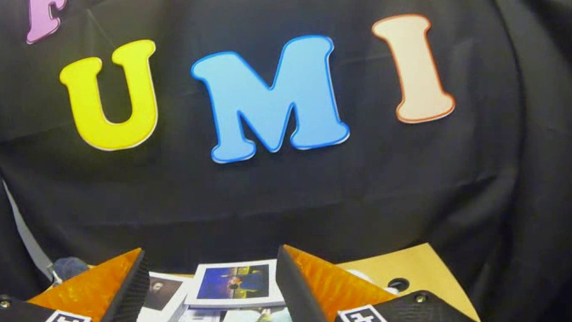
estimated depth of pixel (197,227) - 735 millimetres
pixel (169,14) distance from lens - 576 millimetres
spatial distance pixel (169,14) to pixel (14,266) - 1234 millimetres
